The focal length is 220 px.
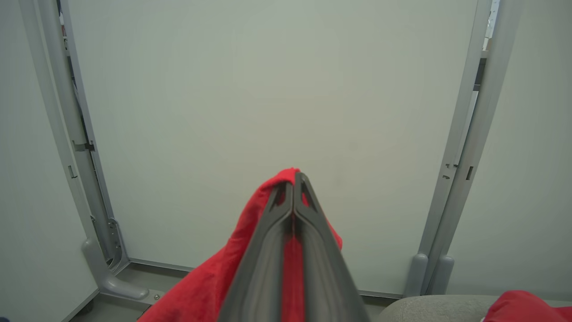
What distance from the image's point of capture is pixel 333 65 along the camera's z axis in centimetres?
48.9

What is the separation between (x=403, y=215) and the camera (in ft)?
1.883

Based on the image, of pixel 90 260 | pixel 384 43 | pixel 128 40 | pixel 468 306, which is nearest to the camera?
pixel 468 306

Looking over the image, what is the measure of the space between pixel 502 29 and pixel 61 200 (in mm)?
1085

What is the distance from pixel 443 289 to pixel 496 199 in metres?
0.291

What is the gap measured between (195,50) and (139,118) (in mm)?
252

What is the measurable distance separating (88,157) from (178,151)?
30.7 cm

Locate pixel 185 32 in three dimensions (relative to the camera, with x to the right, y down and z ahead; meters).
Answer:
(-0.234, -0.298, 0.502)

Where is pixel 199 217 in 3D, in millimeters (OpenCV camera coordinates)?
(-263, 174, 664)

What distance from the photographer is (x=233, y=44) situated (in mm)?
497

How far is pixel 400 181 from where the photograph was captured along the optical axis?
55.0cm

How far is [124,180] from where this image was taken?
0.662 m

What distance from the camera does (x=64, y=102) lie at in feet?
1.754

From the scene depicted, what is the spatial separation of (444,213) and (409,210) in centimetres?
9.2

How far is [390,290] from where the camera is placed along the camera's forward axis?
646 mm

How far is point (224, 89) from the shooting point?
535 millimetres

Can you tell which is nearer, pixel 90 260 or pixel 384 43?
pixel 384 43

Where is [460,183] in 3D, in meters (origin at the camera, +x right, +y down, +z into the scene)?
(0.435, 0.057, 0.531)

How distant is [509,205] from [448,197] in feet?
0.478

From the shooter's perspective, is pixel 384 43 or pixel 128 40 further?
pixel 128 40

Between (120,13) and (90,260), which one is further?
(90,260)

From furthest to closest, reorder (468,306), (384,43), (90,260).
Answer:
(90,260), (384,43), (468,306)

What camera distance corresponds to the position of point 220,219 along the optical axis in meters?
0.656
